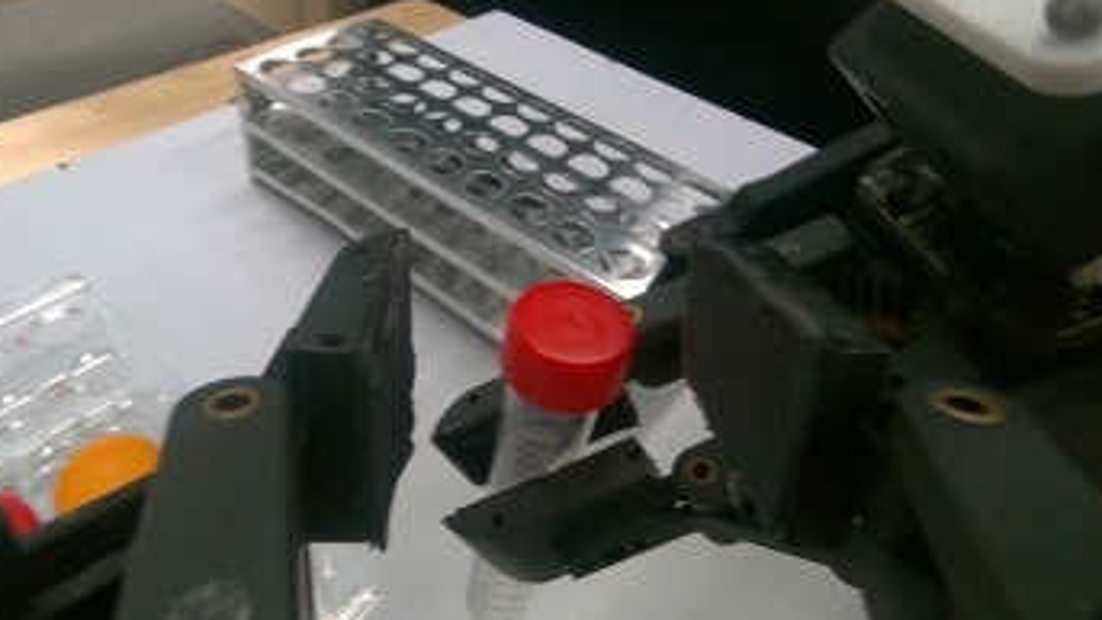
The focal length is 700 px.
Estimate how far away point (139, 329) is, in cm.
31.5
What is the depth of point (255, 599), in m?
0.049
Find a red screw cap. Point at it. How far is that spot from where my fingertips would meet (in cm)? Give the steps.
Where the fingertips would meet: pixel (540, 288), depth ~ 11.2 cm
Red screw cap: pixel (570, 332), depth ~ 11.1 cm
Forward = object depth - fingertip depth = 11.1 - 11.2 = -0.1 cm
Right of the fingertips ~ 0.5 cm
Down from the fingertips ~ 0.7 cm
Straight-line distance = sqrt(forward**2 + right**2 + down**2) = sqrt((-0.1)**2 + 0.5**2 + 0.7**2) = 0.9 cm
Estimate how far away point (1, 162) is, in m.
0.428
